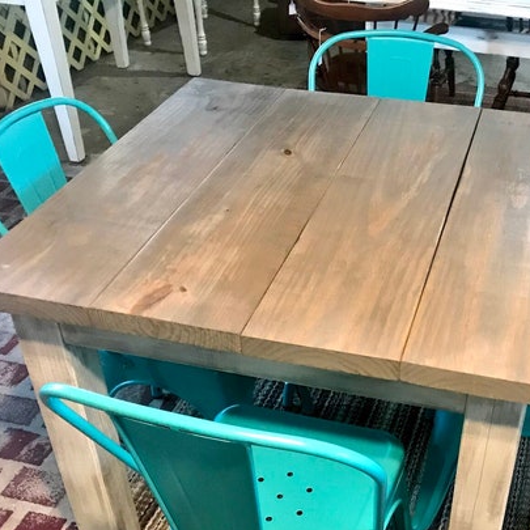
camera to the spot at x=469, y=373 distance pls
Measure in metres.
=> Approx. 1.79 m
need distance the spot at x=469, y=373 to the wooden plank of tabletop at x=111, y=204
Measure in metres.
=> Approx. 0.82 m
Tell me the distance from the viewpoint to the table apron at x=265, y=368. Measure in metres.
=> Approx. 1.93 m
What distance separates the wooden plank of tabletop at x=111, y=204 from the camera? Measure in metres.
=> Approx. 2.15 m
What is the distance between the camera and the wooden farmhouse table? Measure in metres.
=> Approx. 1.97 m
